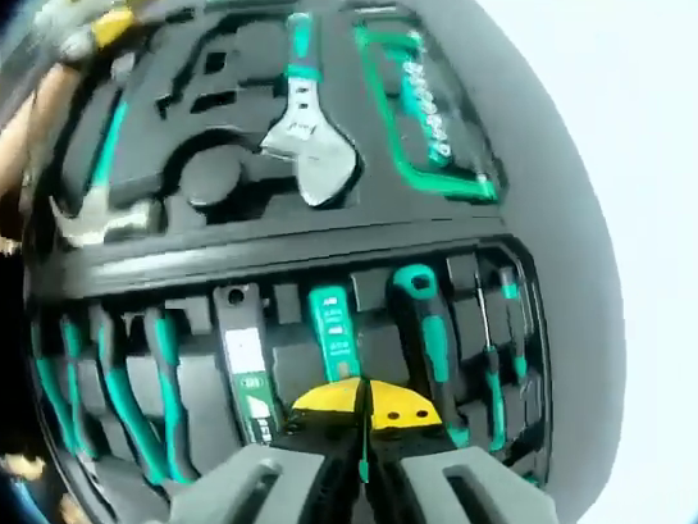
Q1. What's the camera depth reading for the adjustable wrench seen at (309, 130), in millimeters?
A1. Along the camera's viewing axis, the adjustable wrench seen at (309, 130) is 143 mm out.

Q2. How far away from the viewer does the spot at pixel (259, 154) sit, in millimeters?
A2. The range from the camera to the spot at pixel (259, 154) is 136 mm.

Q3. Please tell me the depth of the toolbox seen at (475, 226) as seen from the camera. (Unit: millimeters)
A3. The depth of the toolbox seen at (475, 226) is 148 mm.

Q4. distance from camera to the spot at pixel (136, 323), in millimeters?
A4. The range from the camera to the spot at pixel (136, 323) is 115 mm.

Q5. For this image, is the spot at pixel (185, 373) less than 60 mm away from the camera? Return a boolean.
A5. false

